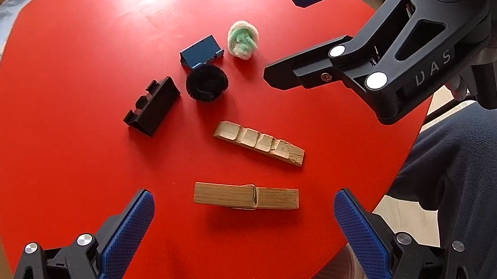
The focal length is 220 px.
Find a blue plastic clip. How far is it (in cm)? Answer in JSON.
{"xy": [201, 52], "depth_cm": 17.0}
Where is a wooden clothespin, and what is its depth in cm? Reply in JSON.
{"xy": [246, 196], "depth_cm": 12.1}
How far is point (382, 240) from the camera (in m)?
0.066
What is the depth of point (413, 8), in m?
0.067
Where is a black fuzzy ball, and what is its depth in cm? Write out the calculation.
Location: (207, 84)
Opposite edges: (193, 69), (219, 96)
Size in the image = √((219 - 193)² + (96 - 69)²) = 37 px
Real size ≈ 2.6 cm
Distance = focal length · real size / size in the image = 220 · 2.6 / 37 = 15.5 cm
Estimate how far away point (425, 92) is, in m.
0.068
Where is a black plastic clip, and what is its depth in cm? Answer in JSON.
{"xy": [151, 106], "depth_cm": 13.8}
